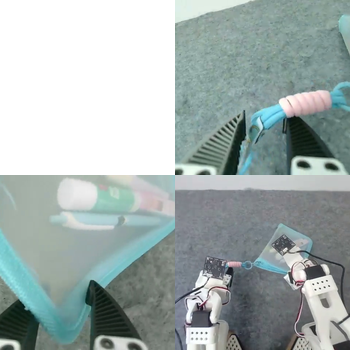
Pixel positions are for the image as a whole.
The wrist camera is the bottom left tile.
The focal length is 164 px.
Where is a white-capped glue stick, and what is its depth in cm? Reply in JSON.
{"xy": [91, 195], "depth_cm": 16.2}
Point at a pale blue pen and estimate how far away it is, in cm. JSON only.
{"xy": [98, 219], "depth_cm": 16.8}
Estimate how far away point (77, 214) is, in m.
0.163
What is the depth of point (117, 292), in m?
0.198
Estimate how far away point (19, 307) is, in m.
0.097
